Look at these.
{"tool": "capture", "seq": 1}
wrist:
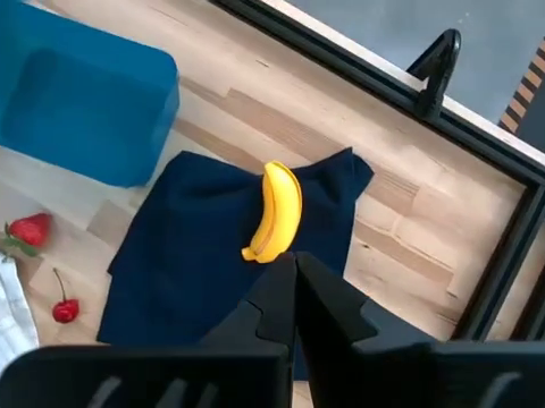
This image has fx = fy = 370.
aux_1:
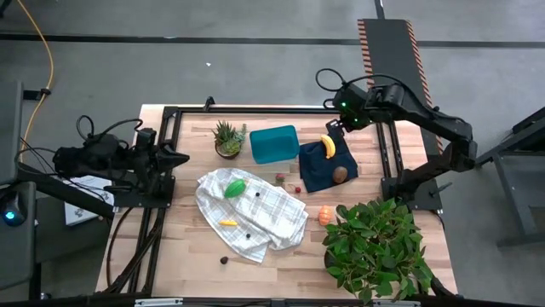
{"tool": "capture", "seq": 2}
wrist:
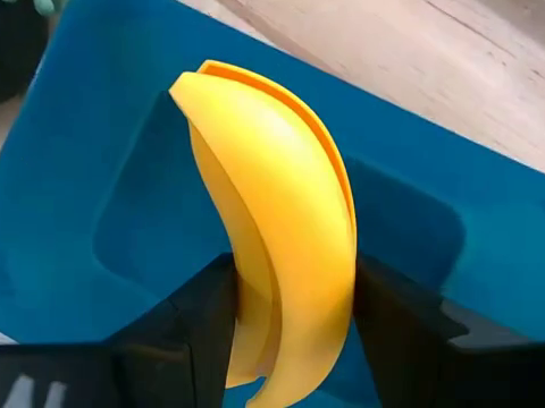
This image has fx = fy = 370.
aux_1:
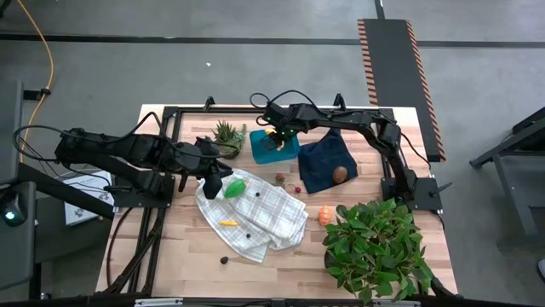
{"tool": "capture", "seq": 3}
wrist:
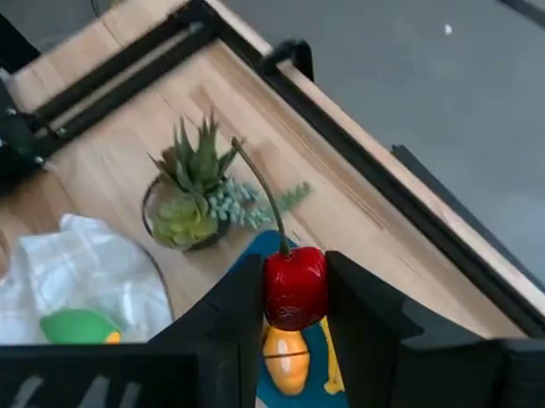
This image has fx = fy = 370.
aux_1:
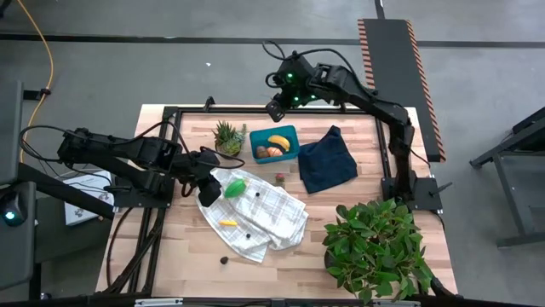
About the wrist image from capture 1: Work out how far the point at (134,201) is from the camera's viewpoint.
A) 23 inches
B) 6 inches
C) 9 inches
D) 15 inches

D)

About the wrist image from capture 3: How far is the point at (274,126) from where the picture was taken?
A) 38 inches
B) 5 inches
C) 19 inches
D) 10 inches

C)

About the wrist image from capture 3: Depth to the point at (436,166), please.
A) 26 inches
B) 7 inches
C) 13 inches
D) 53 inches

D)

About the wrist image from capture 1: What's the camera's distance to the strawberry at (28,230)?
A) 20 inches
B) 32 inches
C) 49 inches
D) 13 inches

D)

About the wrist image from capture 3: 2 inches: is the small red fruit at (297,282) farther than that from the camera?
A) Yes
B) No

A)

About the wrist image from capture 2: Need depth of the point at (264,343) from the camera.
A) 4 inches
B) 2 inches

A)

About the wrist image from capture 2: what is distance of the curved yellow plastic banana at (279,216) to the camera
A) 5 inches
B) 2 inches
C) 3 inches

C)

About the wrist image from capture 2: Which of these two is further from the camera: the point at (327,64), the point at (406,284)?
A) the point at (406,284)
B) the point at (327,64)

B)

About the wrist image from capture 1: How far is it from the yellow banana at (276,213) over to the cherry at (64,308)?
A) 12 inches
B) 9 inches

B)

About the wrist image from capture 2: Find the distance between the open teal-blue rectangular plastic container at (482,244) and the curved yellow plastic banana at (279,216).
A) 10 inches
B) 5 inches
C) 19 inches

B)

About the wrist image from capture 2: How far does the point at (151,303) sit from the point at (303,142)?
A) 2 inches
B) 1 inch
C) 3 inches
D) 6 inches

D)

